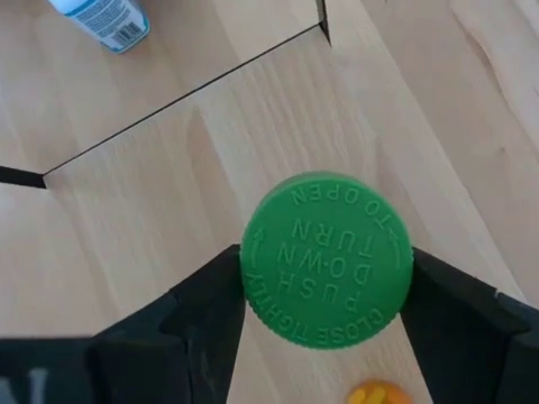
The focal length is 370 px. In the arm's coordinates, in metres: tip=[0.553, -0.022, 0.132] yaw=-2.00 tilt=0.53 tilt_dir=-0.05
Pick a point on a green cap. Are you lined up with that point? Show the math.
Green cap: pixel (327, 254)
Where the gripper would land: (324, 263)
Gap right in the image ≈ 0.003 m
Gap up in the image ≈ 0.003 m
Image right, in the arm's axes = (cos(yaw), sin(yaw)) = (cos(-2.00), sin(-2.00)) = (-0.416, -0.909)
Image up, in the arm's axes = (-sin(yaw), cos(yaw)) = (0.909, -0.416)
Move = gap right × image right + gap up × image up = 0.003 × (-0.416, -0.909) + 0.003 × (0.909, -0.416) = (0.001, -0.004) m
New position = tip + move = (0.553, -0.022) + (0.001, -0.004) = (0.554, -0.026) m
Length of the move = √(0.001² + (-0.004)²) = 0.004 m
Lined up (within 0.02 m)? 0.004 < 0.02, so yes
